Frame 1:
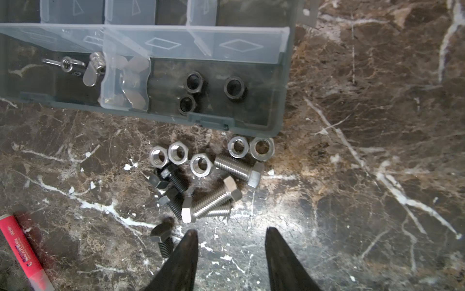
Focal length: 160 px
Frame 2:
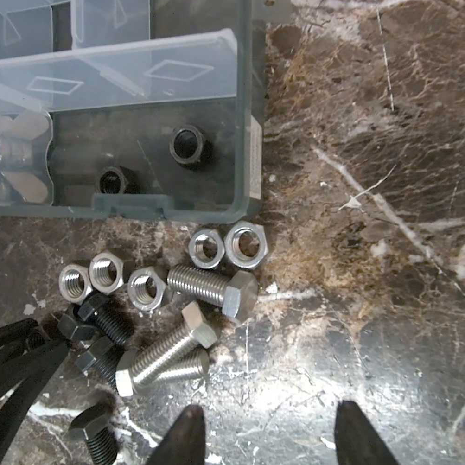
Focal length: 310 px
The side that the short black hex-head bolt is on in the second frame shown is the left.
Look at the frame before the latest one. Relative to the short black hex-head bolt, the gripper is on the right.
